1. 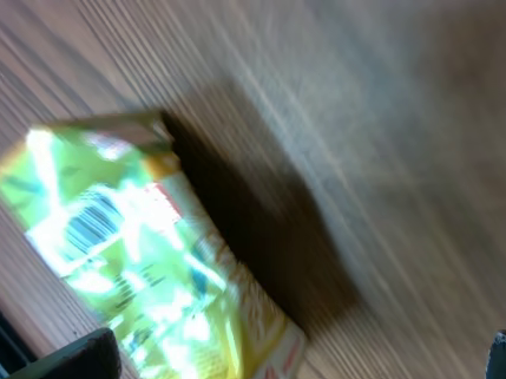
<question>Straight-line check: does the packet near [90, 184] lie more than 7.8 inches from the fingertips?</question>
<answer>No</answer>
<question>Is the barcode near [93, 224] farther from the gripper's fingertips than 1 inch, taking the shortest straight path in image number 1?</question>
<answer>Yes</answer>
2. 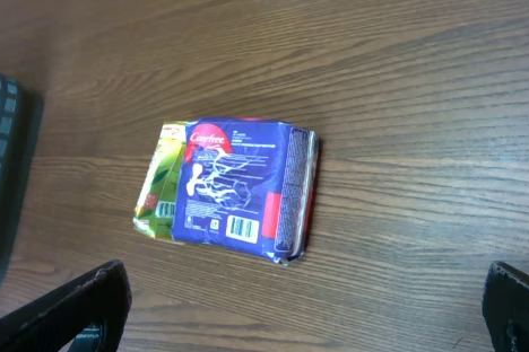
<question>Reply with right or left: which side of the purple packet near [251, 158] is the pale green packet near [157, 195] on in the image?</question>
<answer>Left</answer>
